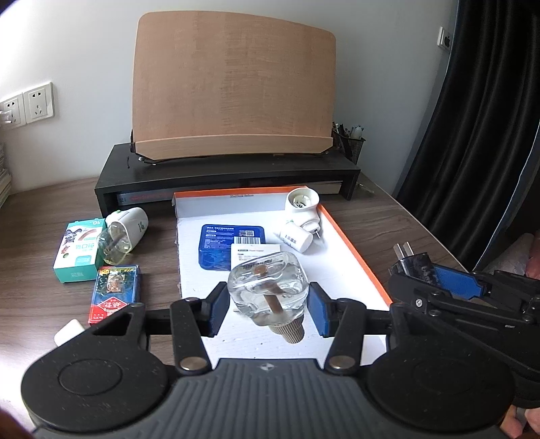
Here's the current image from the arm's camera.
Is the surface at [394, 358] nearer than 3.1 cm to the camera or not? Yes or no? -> No
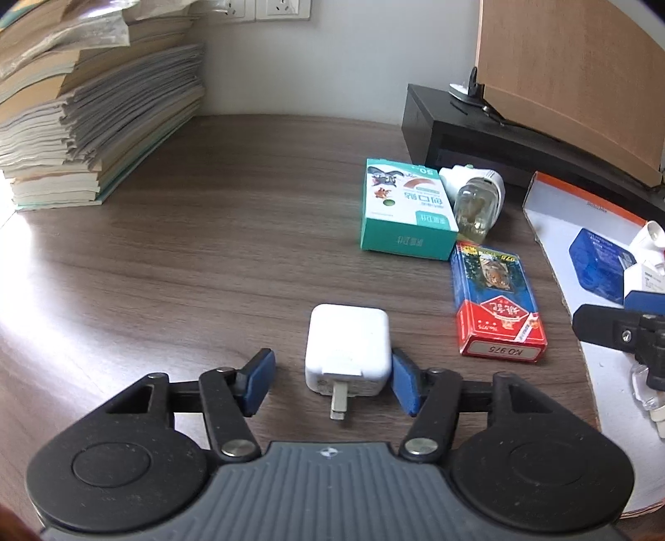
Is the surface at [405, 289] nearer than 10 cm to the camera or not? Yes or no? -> No
